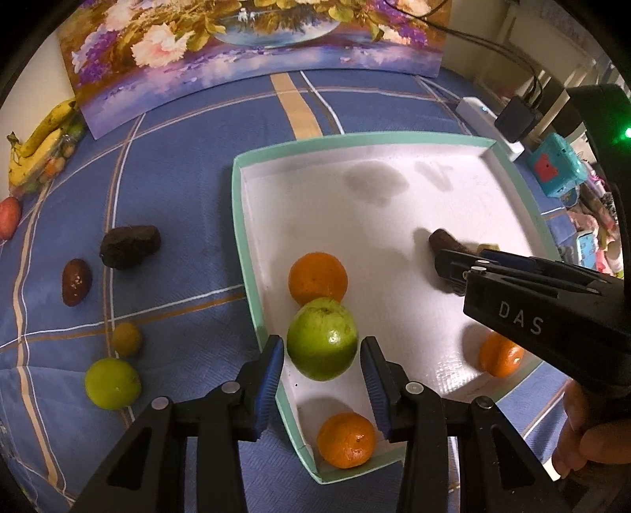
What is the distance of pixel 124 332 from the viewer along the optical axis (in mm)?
126

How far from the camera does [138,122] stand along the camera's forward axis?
0.684ft

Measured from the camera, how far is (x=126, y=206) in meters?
0.169

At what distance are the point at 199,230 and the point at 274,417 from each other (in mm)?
145

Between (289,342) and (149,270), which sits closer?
(289,342)

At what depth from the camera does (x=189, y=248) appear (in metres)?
0.164

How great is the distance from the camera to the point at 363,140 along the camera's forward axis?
177 mm

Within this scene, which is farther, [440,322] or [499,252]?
[440,322]

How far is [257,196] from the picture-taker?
0.178 metres

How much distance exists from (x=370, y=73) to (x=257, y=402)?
405mm

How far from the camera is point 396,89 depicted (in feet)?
0.822

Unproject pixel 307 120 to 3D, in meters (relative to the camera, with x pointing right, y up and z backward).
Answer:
(-0.011, 0.155, -0.203)

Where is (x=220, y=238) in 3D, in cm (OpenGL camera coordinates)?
(-7.3, 2.9, -16.8)

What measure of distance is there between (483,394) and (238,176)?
0.809ft

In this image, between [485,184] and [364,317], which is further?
[485,184]

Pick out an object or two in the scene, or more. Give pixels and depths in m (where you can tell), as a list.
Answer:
- green fruit (112, 383)
- blue cloth (189, 166): 0.184 m
- green apple (322, 338): 0.106 m
- orange (318, 277): 0.135 m
- white tray (513, 186): 0.195 m

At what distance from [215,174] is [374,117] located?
0.575 ft

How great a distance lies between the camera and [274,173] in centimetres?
18.2
